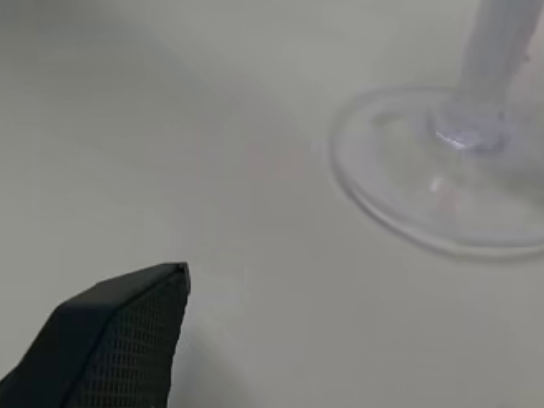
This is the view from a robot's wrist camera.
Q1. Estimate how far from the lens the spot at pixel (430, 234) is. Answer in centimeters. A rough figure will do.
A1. 16 cm

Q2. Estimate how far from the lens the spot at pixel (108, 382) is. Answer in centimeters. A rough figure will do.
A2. 7 cm

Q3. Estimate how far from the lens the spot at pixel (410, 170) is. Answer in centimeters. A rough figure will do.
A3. 17 cm

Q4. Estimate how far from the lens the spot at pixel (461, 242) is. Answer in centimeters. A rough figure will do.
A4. 16 cm

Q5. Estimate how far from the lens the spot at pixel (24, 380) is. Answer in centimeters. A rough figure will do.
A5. 7 cm

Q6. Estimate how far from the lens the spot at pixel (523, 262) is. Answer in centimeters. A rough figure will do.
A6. 15 cm

